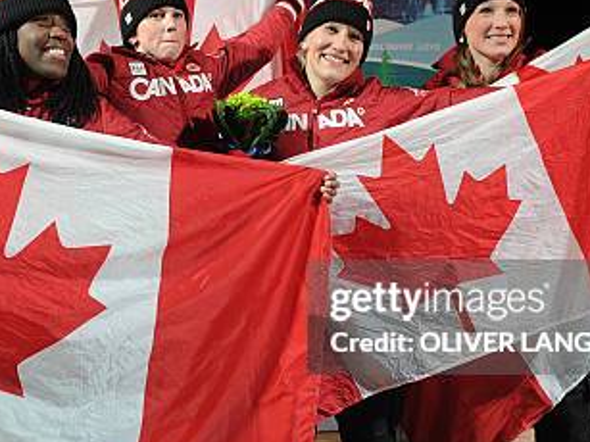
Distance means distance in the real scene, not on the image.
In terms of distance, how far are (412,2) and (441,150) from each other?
206 centimetres

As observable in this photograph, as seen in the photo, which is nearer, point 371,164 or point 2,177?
point 2,177

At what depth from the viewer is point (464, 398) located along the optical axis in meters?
2.63

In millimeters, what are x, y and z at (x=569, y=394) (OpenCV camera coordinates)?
(634, 403, 2705)

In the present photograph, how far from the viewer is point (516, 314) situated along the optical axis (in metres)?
2.53

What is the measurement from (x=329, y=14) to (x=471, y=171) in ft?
1.63

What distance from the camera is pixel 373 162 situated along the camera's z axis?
2.53 metres

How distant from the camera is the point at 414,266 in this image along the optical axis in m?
2.53

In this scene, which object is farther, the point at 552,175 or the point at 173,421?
the point at 552,175

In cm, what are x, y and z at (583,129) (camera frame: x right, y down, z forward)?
(64, -20, 257)

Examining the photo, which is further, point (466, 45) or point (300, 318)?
point (466, 45)

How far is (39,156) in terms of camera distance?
85.3 inches

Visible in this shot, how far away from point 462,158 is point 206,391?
2.65 ft

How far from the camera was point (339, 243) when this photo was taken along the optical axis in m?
2.51

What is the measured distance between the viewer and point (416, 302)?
251cm

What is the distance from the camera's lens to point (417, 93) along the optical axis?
271 centimetres

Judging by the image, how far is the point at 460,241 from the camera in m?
2.55

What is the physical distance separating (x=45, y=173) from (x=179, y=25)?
784 millimetres

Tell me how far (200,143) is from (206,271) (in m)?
0.62

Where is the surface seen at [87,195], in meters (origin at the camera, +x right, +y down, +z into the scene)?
(-0.40, -0.05, 2.19)

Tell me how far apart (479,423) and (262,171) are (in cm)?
81
